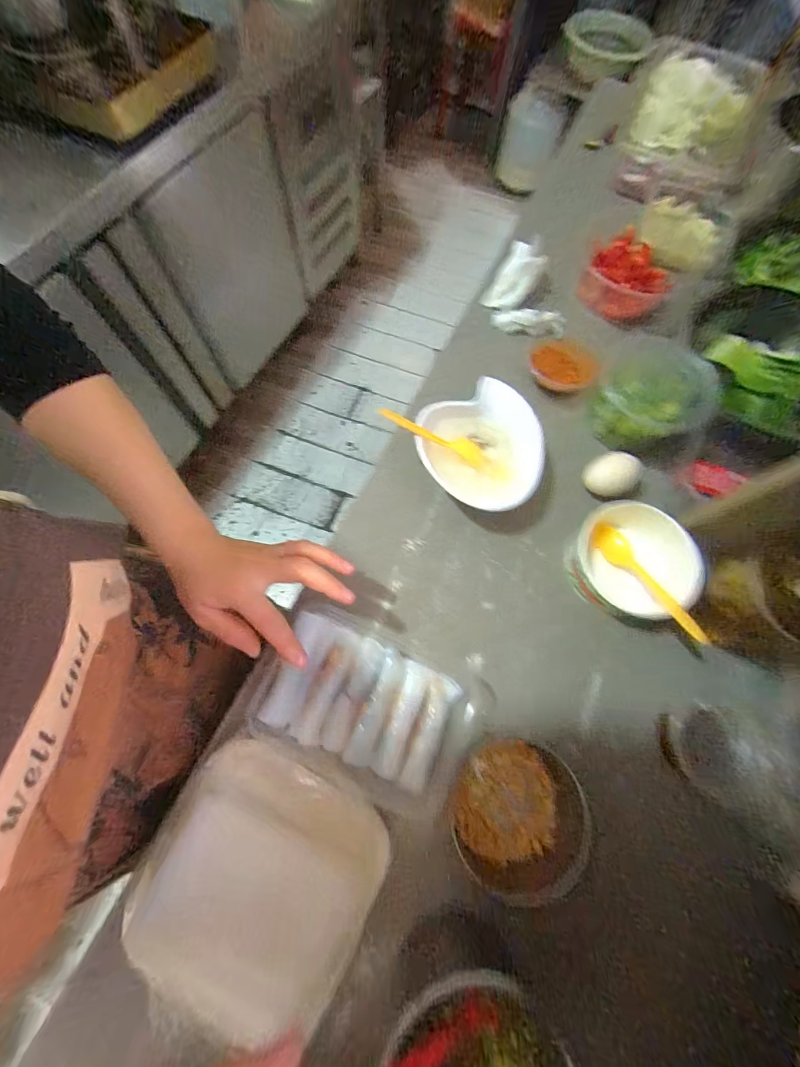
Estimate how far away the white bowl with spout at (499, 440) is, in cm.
39.5
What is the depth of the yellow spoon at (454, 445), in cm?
38.0
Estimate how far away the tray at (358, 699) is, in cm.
32.3
